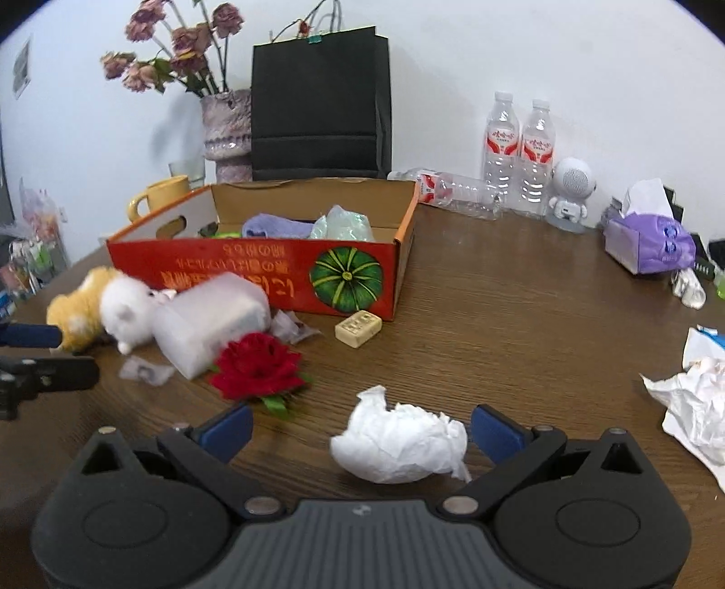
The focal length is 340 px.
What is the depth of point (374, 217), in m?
0.45
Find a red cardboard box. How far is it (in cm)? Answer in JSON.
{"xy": [328, 277], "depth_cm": 26.4}
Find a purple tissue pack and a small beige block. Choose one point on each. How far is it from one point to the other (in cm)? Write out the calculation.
Purple tissue pack: at (648, 244), depth ~ 33.0 cm
Small beige block: at (361, 325), depth ~ 25.7 cm
Difference across the image ~ 41.0 cm
Depth difference = 33.0 - 25.7 = 7.3 cm
Distance = sqrt(difference across the image**2 + depth difference**2) = sqrt(41.0**2 + 7.3**2) = 41.6 cm
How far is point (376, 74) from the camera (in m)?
0.43
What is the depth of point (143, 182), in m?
0.84
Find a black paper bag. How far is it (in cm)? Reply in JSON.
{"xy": [321, 98], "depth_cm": 48.2}
